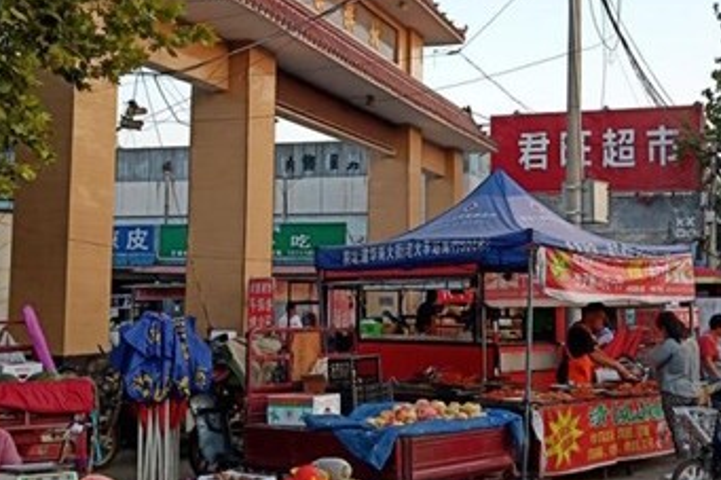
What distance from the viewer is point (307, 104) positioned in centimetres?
1639

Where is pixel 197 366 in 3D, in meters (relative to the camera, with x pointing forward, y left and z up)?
(9.28, 1.54, -1.20)

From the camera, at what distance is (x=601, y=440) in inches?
374

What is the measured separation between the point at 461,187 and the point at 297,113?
8.56 m

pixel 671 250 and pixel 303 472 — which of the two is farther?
pixel 671 250

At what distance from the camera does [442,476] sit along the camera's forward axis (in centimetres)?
789

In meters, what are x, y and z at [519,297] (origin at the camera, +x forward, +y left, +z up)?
(11.38, -1.86, -0.67)

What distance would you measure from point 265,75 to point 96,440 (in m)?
6.45

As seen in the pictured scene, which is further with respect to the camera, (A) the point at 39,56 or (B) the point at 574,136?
(B) the point at 574,136

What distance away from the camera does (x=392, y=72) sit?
706 inches

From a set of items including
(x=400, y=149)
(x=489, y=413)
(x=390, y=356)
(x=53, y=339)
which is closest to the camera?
(x=489, y=413)

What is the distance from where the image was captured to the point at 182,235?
3120 centimetres

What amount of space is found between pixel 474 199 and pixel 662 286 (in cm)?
233

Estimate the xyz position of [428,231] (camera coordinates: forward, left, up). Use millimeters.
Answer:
(10805, -753, 93)

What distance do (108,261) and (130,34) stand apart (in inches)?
174

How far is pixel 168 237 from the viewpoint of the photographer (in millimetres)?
31294

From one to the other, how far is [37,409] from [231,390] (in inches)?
100

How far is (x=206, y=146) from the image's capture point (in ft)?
47.1

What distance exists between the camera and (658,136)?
2431 cm

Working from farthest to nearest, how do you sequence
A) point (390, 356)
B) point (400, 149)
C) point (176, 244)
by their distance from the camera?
point (176, 244) → point (400, 149) → point (390, 356)

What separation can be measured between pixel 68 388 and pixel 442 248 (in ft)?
13.3

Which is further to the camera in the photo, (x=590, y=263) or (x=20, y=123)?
(x=590, y=263)

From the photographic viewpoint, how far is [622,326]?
1628 centimetres
